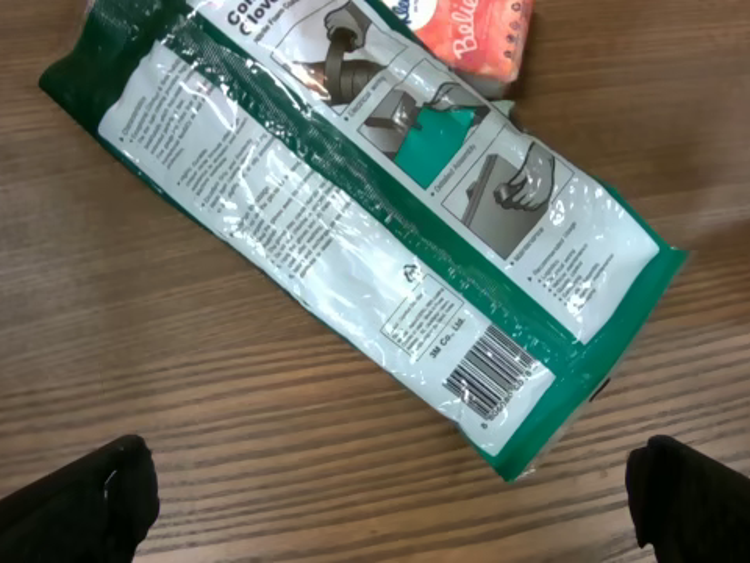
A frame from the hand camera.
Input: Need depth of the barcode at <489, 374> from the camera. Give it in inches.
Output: ~9.1 in
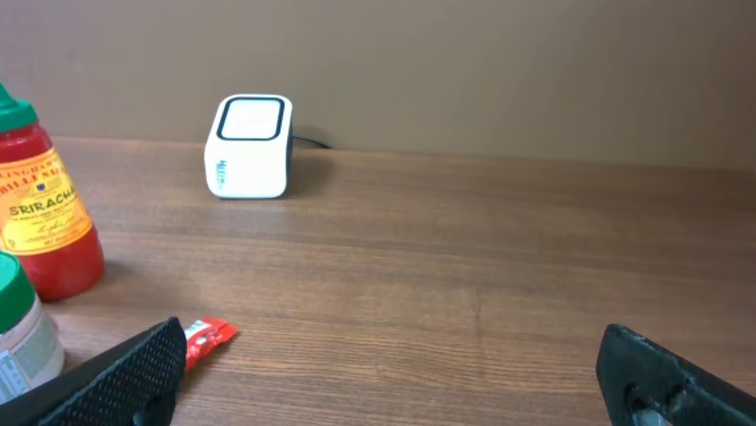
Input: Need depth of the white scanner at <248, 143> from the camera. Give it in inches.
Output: ~18.8 in
